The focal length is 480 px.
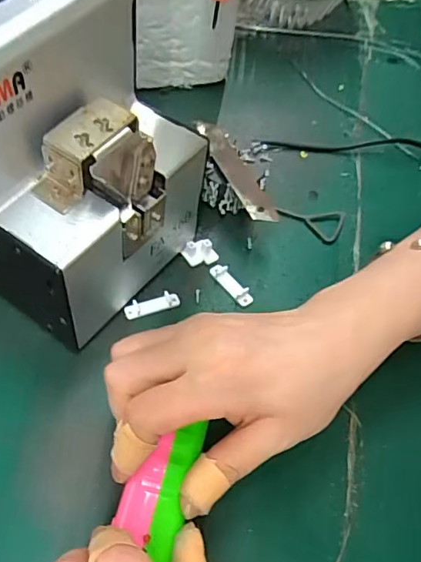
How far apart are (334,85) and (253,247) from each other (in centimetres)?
20.1

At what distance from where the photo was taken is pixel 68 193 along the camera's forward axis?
0.849ft

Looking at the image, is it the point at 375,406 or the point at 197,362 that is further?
the point at 375,406

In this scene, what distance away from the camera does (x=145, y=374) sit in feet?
0.706

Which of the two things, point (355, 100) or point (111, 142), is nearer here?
point (111, 142)

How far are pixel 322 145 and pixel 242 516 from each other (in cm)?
30.8

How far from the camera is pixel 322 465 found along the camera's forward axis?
270 mm

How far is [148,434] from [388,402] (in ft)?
0.543

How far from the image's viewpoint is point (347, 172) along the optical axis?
0.426 m

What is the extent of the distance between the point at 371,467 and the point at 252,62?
37.3 centimetres

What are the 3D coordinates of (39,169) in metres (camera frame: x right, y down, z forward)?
(-0.094, -0.057, 0.269)

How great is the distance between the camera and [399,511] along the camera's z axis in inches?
10.05

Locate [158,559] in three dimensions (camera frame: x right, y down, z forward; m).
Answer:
(-0.021, 0.119, 0.184)

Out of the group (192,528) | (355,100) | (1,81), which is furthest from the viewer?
(355,100)

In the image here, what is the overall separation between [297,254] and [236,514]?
0.629 feet

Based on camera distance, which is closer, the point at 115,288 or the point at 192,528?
the point at 192,528

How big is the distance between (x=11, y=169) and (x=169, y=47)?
224mm

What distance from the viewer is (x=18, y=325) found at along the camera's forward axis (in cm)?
29.5

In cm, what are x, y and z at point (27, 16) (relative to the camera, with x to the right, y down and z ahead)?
(-8.2, -11.1, 23.3)

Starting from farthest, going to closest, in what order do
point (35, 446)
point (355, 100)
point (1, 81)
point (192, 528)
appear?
1. point (355, 100)
2. point (35, 446)
3. point (1, 81)
4. point (192, 528)

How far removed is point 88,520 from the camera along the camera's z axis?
9.04 inches

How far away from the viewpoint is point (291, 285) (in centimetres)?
35.0

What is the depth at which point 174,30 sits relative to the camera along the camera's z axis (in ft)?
1.413
